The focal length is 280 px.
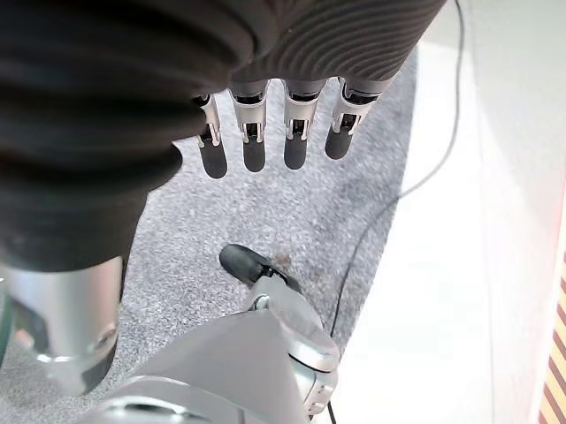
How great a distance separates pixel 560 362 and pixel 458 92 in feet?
2.42

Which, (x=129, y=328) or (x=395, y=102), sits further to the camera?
(x=395, y=102)

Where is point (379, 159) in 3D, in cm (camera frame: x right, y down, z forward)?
(28.4, -17.1, 72.7)

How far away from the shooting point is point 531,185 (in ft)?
2.46

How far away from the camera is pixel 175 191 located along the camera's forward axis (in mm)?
677

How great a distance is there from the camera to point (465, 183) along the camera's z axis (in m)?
0.74

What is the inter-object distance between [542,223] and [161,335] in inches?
38.99

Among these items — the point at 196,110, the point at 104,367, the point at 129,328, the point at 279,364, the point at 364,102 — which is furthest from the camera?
the point at 129,328

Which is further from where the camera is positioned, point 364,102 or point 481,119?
point 481,119

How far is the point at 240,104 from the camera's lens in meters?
0.14

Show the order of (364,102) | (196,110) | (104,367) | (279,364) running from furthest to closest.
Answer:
(279,364) → (364,102) → (104,367) → (196,110)

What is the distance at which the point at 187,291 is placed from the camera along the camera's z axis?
0.64m

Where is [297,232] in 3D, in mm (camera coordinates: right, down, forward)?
(67, 17, 682)

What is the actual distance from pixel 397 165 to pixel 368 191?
0.11m

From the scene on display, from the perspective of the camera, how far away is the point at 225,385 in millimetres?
121

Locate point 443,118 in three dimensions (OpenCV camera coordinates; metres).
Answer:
(0.469, -0.289, 0.763)

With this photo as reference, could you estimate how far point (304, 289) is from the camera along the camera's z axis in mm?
661

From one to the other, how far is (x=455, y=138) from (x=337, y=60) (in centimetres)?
83.4

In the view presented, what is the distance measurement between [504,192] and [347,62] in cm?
87.5

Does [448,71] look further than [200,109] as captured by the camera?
Yes

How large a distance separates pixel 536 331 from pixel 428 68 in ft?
2.42

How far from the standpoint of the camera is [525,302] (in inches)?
27.38

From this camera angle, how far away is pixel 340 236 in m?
0.69
